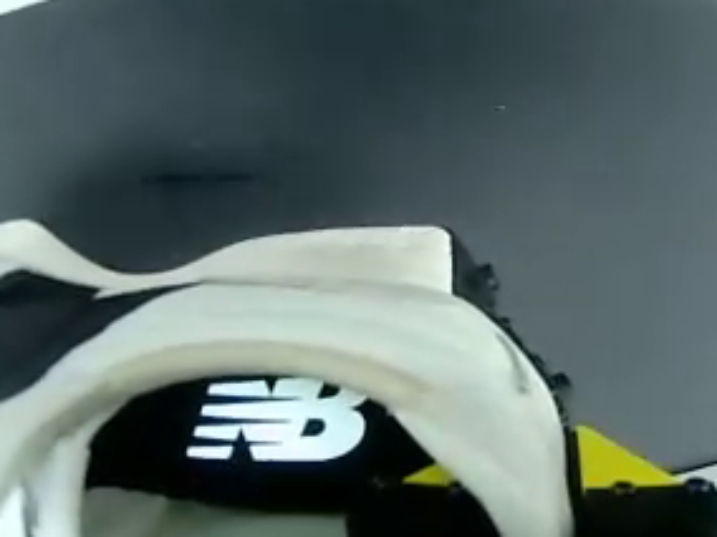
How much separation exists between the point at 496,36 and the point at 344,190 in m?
0.141

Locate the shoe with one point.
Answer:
(225, 379)

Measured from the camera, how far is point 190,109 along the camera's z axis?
0.341 meters

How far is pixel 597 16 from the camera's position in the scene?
1.000ft

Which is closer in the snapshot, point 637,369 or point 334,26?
point 334,26

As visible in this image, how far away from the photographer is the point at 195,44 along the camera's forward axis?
0.331 meters

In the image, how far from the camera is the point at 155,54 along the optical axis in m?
0.335

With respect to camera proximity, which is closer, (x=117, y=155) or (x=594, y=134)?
(x=594, y=134)

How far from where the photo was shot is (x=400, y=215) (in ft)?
1.139

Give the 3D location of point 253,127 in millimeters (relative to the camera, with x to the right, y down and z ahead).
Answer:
(-73, -90, 341)

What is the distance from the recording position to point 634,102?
316 millimetres

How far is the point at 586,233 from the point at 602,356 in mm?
96

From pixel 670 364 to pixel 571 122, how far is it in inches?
8.09

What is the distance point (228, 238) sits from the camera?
358 millimetres

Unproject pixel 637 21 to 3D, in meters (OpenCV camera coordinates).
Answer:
(0.183, -0.175, 0.303)

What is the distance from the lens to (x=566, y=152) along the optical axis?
1.077ft

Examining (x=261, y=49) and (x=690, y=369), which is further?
(x=690, y=369)

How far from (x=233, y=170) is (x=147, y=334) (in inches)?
10.71
